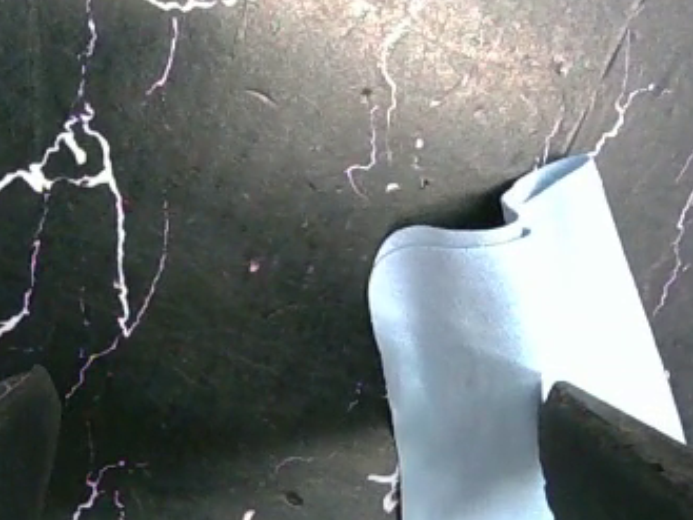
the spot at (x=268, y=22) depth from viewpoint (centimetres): 14.3
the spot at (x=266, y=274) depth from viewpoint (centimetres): 15.4
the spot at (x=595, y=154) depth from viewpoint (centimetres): 16.2
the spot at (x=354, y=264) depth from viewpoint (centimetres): 15.7
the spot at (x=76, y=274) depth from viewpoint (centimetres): 14.6
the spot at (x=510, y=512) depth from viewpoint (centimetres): 17.4
